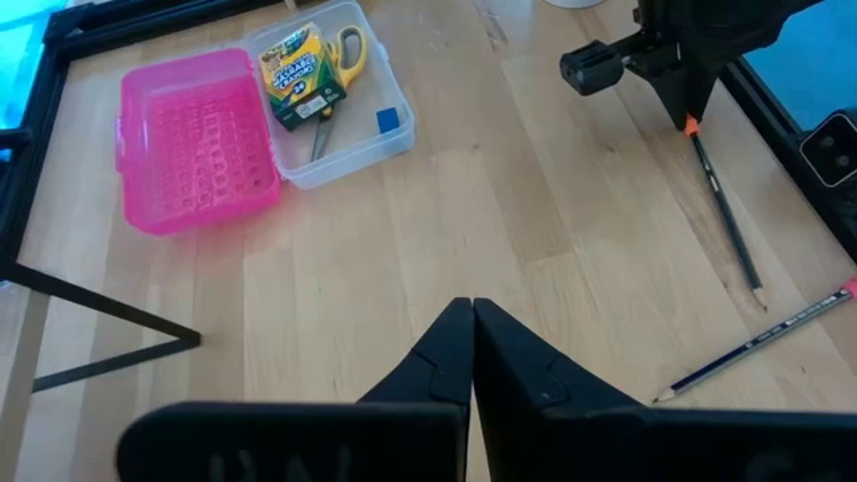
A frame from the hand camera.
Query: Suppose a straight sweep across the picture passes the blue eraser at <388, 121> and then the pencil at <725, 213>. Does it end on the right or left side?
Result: right
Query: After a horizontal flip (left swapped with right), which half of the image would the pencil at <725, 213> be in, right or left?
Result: left
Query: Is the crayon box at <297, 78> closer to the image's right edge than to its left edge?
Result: no
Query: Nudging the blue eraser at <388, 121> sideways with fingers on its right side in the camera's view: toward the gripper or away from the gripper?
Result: away from the gripper
